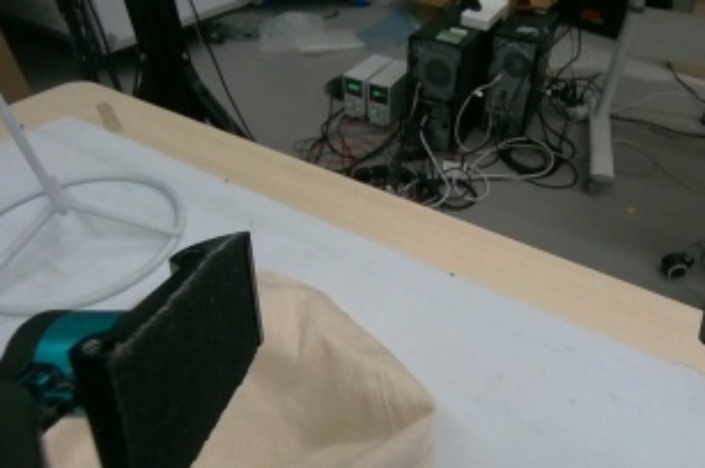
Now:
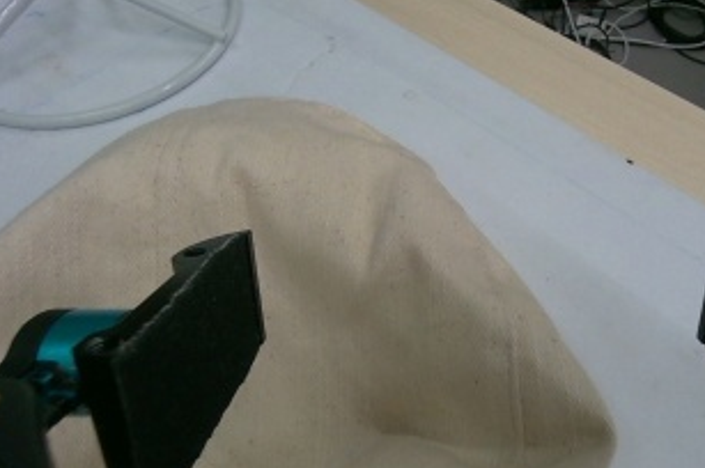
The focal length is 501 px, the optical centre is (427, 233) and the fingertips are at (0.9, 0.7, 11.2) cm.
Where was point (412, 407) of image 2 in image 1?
[333, 429]
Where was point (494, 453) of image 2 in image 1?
[381, 438]
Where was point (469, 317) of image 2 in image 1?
[356, 366]
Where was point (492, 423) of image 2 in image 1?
[377, 421]
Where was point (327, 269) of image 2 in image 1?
[275, 358]
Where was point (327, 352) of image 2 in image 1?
[280, 409]
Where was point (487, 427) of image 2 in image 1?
[375, 424]
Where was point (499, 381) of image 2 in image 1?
[377, 396]
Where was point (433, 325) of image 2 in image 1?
[338, 375]
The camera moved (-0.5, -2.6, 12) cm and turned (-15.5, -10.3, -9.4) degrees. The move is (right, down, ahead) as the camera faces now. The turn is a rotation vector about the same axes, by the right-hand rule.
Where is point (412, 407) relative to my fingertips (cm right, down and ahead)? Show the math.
Same point in image 1: (333, 429)
Lens distortion: small
Corrected for the turn = (333, 429) rotated by (15.5, 10.3, 9.4) degrees = (410, 273)
Disparity in y = 273 - 407 = -134 px
Pixels from centre = 273 - 233 = 40 px
Depth = (focal length × move down - pixels from centre × move ahead) / disparity = (501 × (-2.6) - 40 × 12) / (-134) = (-1302.6 - 480) / (-134) = -1782.6 / (-134) = 13.3 cm
Right of the camera = (x - centre x) × depth / focal length = (412 - 427) × 13.3 / 501 = -0.4 cm
Down from the camera = (y - centre y) × depth / focal length = (407 - 233) × 13.3 / 501 = 4.6 cm
Offset = (right, down, depth) - fingertips = (-0.4, 4.6, 13.3) - (0.9, 0.7, 11.2) = (-1.3, 3.9, 2.1) cm
Is that point where the fingertips would close? no
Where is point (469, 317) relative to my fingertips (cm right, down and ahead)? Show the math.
Same point in image 1: (356, 366)
Lens distortion: small
Corrected for the turn = (356, 366) rotated by (15.5, 10.3, 9.4) degrees = (439, 222)
Disparity in y = 222 - 317 = -95 px
Pixels from centre = 222 - 233 = -11 px
Depth = (focal length × move down - pixels from centre × move ahead) / disparity = (501 × (-2.6) - (-11) × 12) / (-95) = (-1302.6 - (-132)) / (-95) = -1170.6 / (-95) = 12.3 cm
Right of the camera = (x - centre x) × depth / focal length = (469 - 427) × 12.3 / 501 = 1.0 cm
Down from the camera = (y - centre y) × depth / focal length = (317 - 233) × 12.3 / 501 = 2.1 cm
Offset = (right, down, depth) - fingertips = (1.0, 2.1, 12.3) - (0.9, 0.7, 11.2) = (0.1, 1.4, 1.1) cm
Is that point where the fingertips would close? maybe
